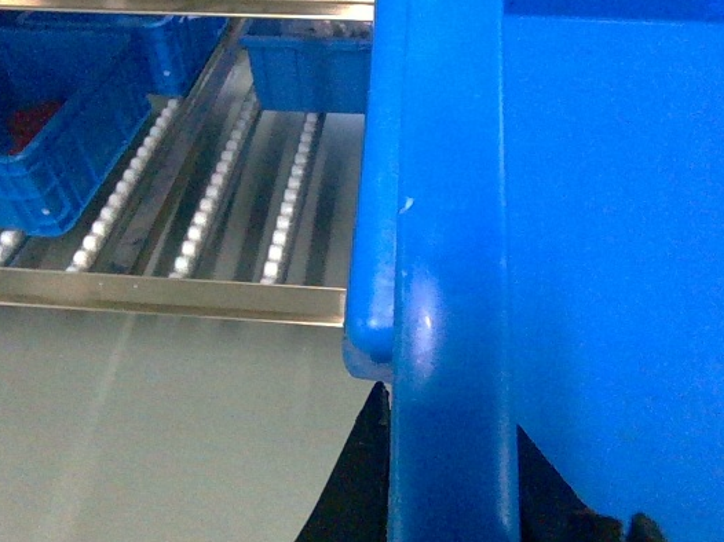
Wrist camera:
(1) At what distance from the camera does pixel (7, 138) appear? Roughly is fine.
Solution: 115 centimetres
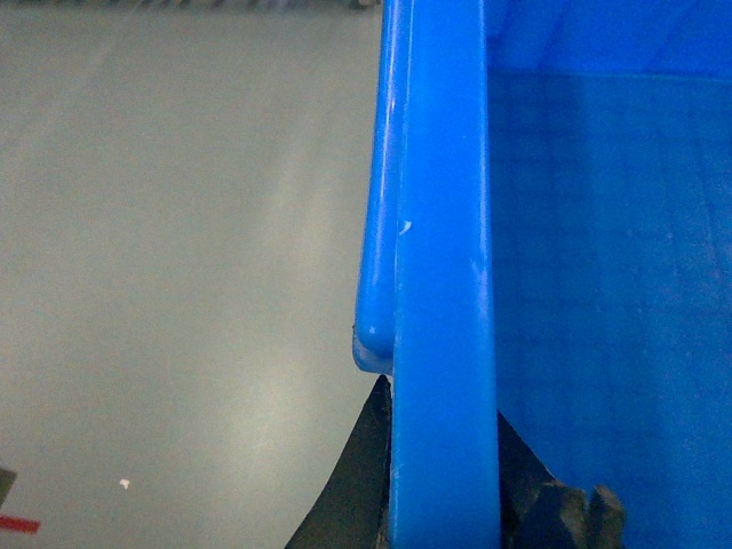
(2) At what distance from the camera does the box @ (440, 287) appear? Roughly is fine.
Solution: 7 centimetres
